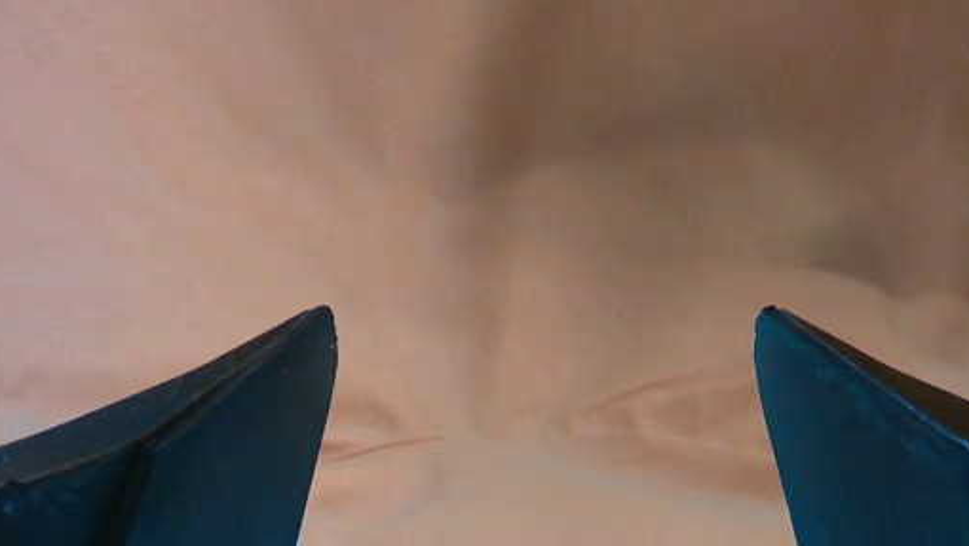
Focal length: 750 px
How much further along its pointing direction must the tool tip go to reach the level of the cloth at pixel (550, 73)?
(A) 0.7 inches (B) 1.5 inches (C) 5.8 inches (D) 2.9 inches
B
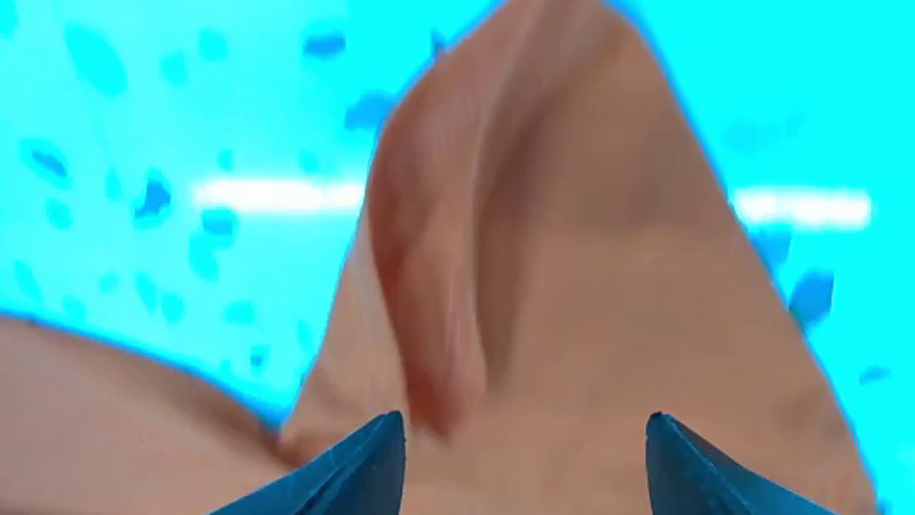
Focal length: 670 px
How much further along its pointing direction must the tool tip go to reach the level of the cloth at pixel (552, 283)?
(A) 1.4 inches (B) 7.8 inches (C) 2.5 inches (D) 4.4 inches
C
